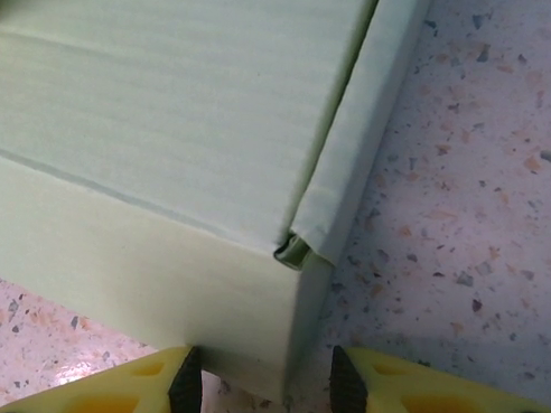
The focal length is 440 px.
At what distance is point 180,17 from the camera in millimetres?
75

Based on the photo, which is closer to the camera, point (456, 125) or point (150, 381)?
point (150, 381)

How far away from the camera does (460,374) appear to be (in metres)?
0.090

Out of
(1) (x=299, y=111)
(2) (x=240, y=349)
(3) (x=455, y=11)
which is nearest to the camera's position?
(1) (x=299, y=111)

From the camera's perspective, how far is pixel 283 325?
0.238 feet

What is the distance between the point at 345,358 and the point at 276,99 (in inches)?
1.94

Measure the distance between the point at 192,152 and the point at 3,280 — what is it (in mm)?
89

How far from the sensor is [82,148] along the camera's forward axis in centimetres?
7.2

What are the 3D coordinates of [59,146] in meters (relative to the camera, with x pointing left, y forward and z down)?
(0.037, 0.073, -0.010)

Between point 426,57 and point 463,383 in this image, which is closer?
point 463,383

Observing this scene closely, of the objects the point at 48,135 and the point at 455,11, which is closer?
the point at 48,135

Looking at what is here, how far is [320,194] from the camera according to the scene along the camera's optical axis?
63mm

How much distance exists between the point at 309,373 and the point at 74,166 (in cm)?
6.5

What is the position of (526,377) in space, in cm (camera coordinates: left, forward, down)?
(-4.9, 8.7, 3.4)

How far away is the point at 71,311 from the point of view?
0.114 m

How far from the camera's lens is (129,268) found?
8.2 cm

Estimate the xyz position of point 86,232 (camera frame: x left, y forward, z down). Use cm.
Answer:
(3.5, 7.9, 0.5)

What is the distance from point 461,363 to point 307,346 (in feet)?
0.104

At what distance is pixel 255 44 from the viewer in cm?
7.0

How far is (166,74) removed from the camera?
0.073m

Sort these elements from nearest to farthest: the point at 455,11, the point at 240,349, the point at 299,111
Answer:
the point at 299,111, the point at 240,349, the point at 455,11

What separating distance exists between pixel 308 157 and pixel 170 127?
2.3 cm

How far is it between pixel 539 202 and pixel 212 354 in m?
0.076
